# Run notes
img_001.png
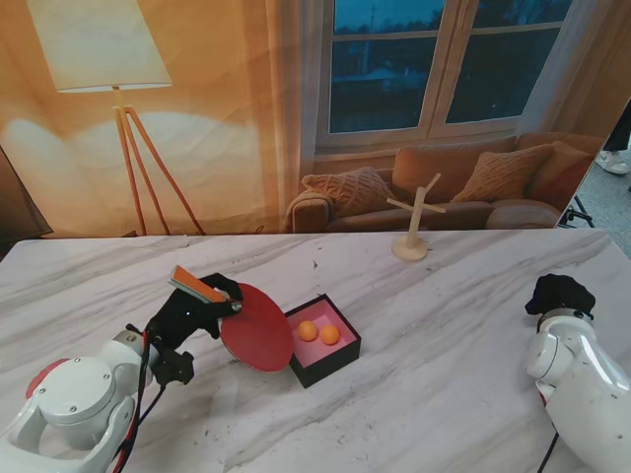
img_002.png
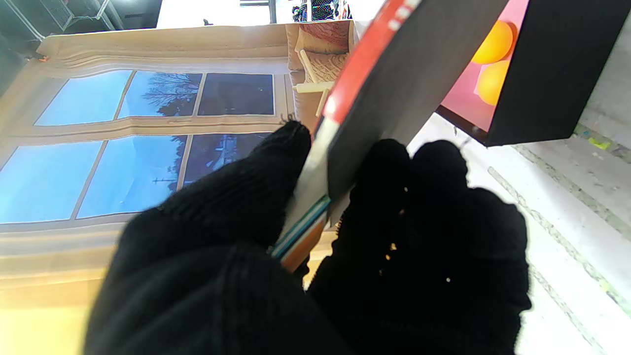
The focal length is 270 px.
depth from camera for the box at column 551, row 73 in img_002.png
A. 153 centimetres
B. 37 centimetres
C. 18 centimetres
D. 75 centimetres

C. 18 centimetres

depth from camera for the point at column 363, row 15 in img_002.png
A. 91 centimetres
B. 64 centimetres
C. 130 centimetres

B. 64 centimetres

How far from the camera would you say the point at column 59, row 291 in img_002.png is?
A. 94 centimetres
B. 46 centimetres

B. 46 centimetres

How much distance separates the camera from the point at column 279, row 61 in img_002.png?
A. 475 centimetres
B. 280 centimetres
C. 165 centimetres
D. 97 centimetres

D. 97 centimetres

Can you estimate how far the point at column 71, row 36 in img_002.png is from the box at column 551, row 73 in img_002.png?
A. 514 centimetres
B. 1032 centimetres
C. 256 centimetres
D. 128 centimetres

D. 128 centimetres

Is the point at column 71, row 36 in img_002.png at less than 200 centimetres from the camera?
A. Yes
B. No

A. Yes

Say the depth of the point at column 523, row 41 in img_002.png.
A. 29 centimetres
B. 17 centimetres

B. 17 centimetres

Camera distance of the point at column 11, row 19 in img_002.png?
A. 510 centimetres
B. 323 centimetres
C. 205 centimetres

C. 205 centimetres

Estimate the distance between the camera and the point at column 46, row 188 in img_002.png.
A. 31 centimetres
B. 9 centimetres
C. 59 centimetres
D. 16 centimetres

C. 59 centimetres

